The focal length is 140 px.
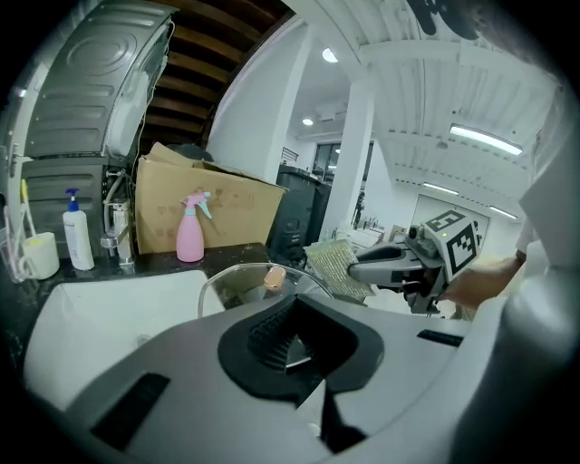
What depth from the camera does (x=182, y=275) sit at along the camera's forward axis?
307mm

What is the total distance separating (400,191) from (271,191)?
5684 millimetres

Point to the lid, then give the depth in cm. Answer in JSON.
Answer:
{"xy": [245, 288], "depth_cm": 31.1}

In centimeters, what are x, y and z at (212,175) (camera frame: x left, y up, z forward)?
(24.4, 16.4, 37.1)

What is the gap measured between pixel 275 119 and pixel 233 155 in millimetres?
534

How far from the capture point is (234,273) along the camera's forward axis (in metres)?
0.355

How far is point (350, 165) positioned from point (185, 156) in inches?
58.98

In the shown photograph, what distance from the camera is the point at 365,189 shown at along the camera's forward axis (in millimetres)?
4262

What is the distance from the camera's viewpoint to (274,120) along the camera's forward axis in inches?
28.32

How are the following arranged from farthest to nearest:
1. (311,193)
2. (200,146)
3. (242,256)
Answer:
(200,146) > (311,193) > (242,256)

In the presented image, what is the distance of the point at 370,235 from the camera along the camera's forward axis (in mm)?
2165

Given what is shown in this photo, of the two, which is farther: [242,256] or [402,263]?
[242,256]

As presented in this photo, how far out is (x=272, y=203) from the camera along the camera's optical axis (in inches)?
23.21

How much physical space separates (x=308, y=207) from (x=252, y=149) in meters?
0.750

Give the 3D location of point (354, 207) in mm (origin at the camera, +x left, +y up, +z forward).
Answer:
(-680, 226, 1397)

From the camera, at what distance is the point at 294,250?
53.87 inches

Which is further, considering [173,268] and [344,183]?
[344,183]

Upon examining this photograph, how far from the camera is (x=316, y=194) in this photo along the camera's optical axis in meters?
1.499
